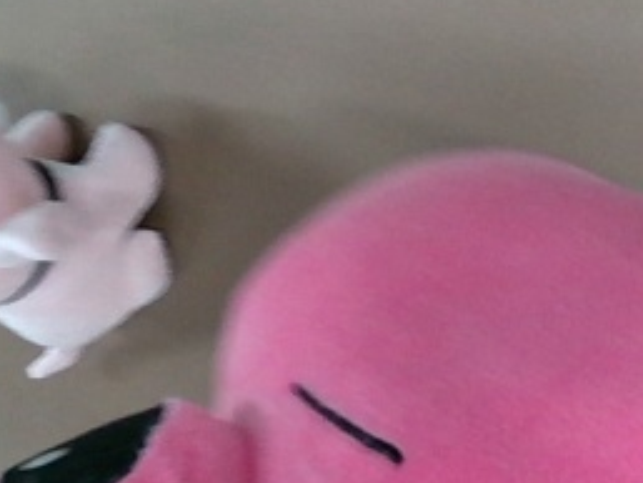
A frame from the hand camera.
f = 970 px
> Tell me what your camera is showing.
A large, bright pink plush toy fills the right side of the view, with a smaller pale plush toy partly visible at the left on a plain brownish surface.
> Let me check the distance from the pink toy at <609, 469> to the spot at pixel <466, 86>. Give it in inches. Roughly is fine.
Straight line: 12 inches.
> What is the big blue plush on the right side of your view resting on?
It's pink, not blue, and it's on a plain beige-brown surface.
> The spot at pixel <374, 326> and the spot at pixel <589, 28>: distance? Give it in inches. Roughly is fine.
I'd say 11 inches.
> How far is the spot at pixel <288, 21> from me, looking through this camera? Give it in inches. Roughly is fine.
Looks like 19 inches.
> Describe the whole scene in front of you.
Two soft toys are on a plain beige-brown surface. The one on the right is large, rounded and bright pink with a short black line on it, and a pink and black part sticks out at the lower left. The other, at the left edge, is a pale pinkish-white plush with a dark band, and it is cut off by the frame.
